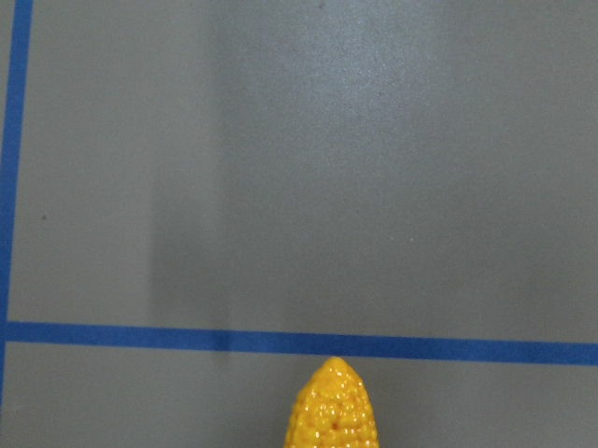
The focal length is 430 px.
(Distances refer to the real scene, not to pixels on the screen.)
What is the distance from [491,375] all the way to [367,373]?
0.186ft

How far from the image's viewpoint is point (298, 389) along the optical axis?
20.4 cm

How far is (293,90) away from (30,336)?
0.18m

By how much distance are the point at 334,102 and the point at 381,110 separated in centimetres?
2.4

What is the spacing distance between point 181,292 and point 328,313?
0.07 m

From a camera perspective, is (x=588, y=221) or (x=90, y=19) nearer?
(x=588, y=221)

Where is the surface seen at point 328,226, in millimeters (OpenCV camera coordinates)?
(14, 2, 208)

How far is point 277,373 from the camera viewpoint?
0.671ft

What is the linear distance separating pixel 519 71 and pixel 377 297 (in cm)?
12.9

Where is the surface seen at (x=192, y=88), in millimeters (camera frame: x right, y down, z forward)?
(-54, -68, 217)

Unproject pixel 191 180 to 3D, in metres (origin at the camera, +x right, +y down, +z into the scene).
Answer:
(-0.054, -0.021, 0.214)

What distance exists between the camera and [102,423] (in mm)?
208

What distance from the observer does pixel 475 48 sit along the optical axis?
0.688ft

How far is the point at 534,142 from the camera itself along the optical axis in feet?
0.67

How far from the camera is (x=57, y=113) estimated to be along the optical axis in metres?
0.22

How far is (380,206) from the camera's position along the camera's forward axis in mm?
207

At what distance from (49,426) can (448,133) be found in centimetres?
24.1

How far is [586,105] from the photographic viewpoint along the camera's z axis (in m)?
0.20

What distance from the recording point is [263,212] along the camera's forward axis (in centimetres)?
21.0
